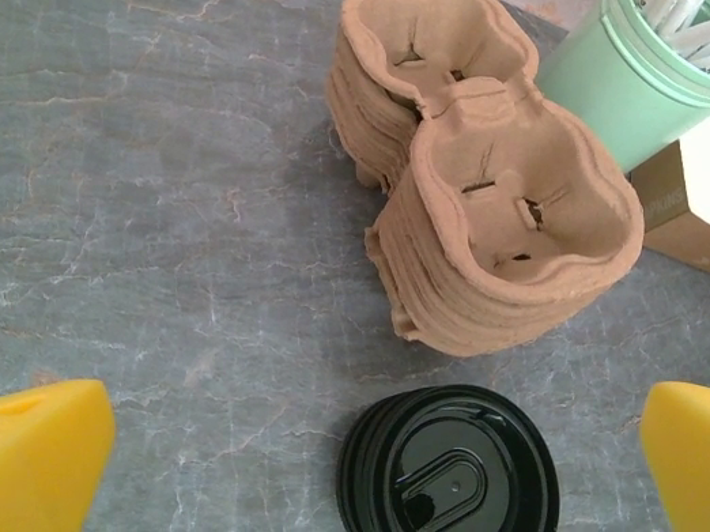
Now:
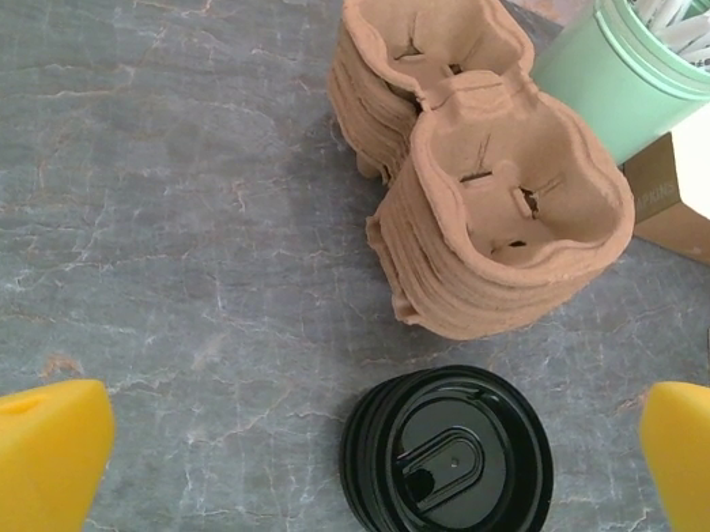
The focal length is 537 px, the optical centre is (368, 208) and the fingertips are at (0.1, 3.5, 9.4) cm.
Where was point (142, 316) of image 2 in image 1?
[132, 331]
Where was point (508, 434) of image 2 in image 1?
[511, 456]
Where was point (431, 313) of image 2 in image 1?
[432, 329]
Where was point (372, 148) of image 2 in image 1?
[370, 157]
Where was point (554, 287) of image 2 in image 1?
[560, 304]
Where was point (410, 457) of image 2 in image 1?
[409, 481]
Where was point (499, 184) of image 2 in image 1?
[503, 194]
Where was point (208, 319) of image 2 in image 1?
[201, 333]
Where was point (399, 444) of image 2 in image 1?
[399, 466]
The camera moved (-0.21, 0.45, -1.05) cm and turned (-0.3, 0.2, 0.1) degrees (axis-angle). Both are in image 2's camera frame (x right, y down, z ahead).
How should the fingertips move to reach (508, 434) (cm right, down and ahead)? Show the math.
In image 1: (511, 456)
Lens distortion: small
Corrected for the turn = (511, 456) rotated by (0.3, -0.2, -0.1) degrees = (509, 452)
Disparity in y = 452 - 434 = 18 px
Pixels from centre = 452 - 208 = 244 px
Depth = (focal length * move down - pixels from centre * move ahead) / disparity = (537 * 0.45 - 244 * (-1.05)) / 18 = (241.65 - (-256.2)) / 18 = 497.85 / 18 = 27.7 cm
Right of the camera = (x - centre x) * depth / focal length = (508 - 368) * 27.7 / 537 = 7.2 cm
Down from the camera = (y - centre y) * depth / focal length = (434 - 208) * 27.7 / 537 = 11.7 cm
Offset = (right, down, depth) - fingertips = (7.2, 11.7, 27.7) - (0.1, 3.5, 9.4) = (7.1, 8.2, 18.3) cm
Would closing now pinch that exact spot? no
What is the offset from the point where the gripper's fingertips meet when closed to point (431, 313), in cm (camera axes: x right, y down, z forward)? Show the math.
In image 1: (432, 329)
Lens distortion: small
Corrected for the turn = (432, 329) rotated by (0.3, -0.2, -0.1) degrees = (430, 326)
Disparity in y = 326 - 313 = 13 px
Pixels from centre = 326 - 208 = 118 px
Depth = (focal length * move down - pixels from centre * move ahead) / disparity = (537 * 0.45 - 118 * (-1.05)) / 13 = (241.65 - (-123.9)) / 13 = 365.55 / 13 = 28.1 cm
Right of the camera = (x - centre x) * depth / focal length = (431 - 368) * 28.1 / 537 = 3.3 cm
Down from the camera = (y - centre y) * depth / focal length = (313 - 208) * 28.1 / 537 = 5.5 cm
Offset = (right, down, depth) - fingertips = (3.3, 5.5, 28.1) - (0.1, 3.5, 9.4) = (3.2, 2.0, 18.7) cm
Would closing now pinch that exact spot? no
